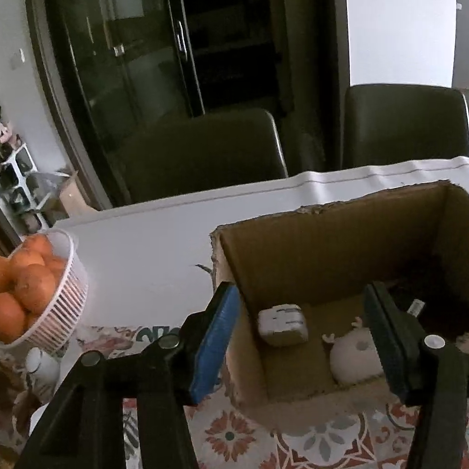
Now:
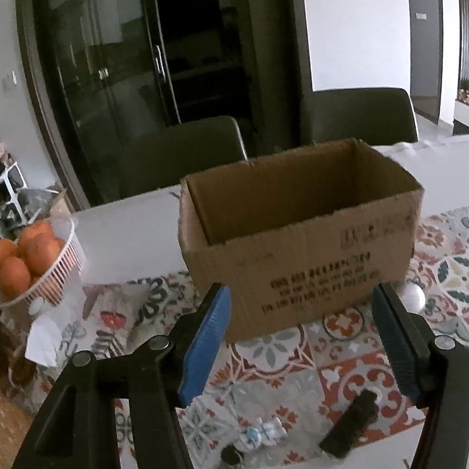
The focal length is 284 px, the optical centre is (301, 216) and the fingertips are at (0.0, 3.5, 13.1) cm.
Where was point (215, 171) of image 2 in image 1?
[261, 222]
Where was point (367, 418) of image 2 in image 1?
out of view
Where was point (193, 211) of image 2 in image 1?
[229, 269]
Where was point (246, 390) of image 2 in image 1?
out of view
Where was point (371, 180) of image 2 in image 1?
[457, 228]
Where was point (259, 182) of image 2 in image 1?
[321, 230]
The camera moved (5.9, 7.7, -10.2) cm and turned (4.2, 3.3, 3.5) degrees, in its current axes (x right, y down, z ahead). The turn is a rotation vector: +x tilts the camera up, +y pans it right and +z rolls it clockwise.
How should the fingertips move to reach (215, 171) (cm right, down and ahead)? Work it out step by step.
Same point in image 1: (261, 222)
Lens distortion: small
Corrected for the turn = (261, 222) rotated by (-4.2, -3.3, -3.5) degrees = (245, 246)
Shift in y = 246 - 171 = 75 px
Pixels from centre = 246 - 216 = 30 px
Depth = (focal length * move down - pixels from centre * move ahead) / shift = (284 * 7.7 - 30 * (-10.2)) / 75 = (2186.8 - (-306)) / 75 = 2492.8 / 75 = 33.2 cm
Right of the camera ≈ -10.5 cm
Down from the camera ≈ -5.4 cm
Offset = (right, down, depth) - fingertips = (-10.5, -5.4, 33.2) - (0.0, 3.5, 13.1) = (-10.5, -8.9, 20.1) cm
If I closed now, would that point be between the fingertips? no
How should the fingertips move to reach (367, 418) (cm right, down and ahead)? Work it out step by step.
Same point in image 1: out of view, so can't triangulate
Depth by eye ≈ 20.3 cm
Right of the camera ≈ 6.0 cm
Down from the camera ≈ 18.2 cm
Offset = (right, down, depth) - fingertips = (6.0, 18.2, 20.3) - (0.0, 3.5, 13.1) = (6.0, 14.7, 7.2) cm
If I closed now, would that point be between the fingertips? no
